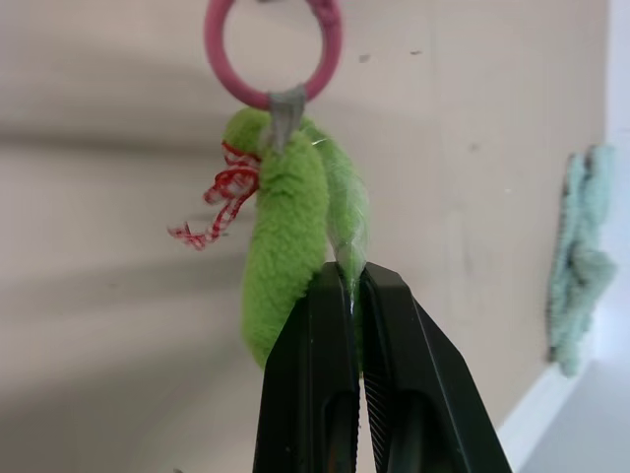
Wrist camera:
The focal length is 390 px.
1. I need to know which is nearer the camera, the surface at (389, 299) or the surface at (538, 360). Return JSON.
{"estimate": "surface at (389, 299)"}
